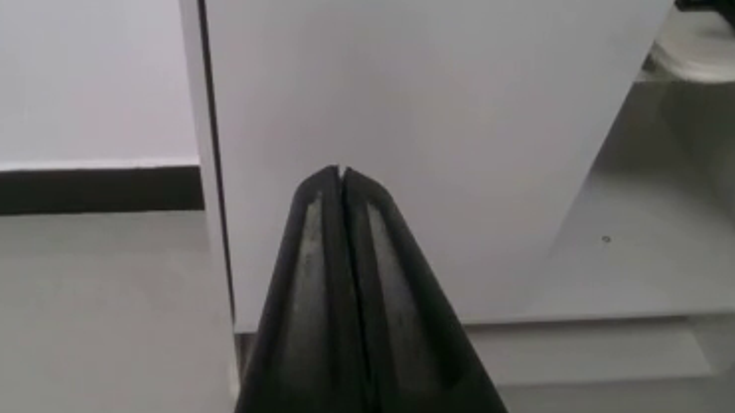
<question>I want to know how far point (x=604, y=261) is from point (x=215, y=2).
a: 100 millimetres
b: 50 millimetres
c: 404 millimetres
d: 202 millimetres</question>
<answer>c</answer>
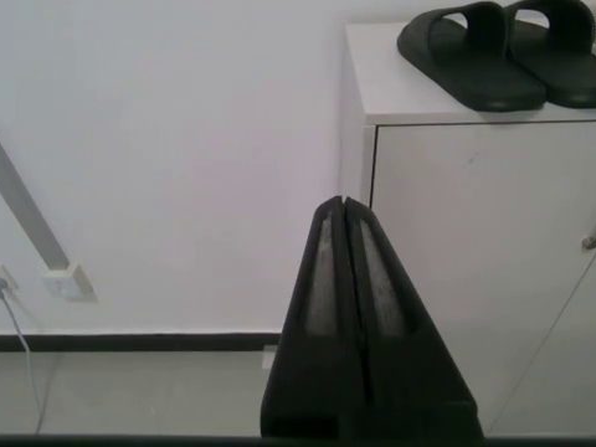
<question>I want to know how far point (x=342, y=19) is from point (x=34, y=381).
a: 951 millimetres
b: 1695 millimetres</question>
<answer>a</answer>
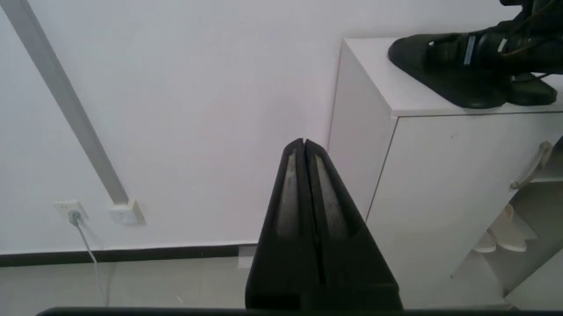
<question>I want to know how far point (x=427, y=121) is from point (x=339, y=13).
a: 513 millimetres
b: 283 millimetres
c: 156 millimetres
d: 928 millimetres</question>
<answer>b</answer>
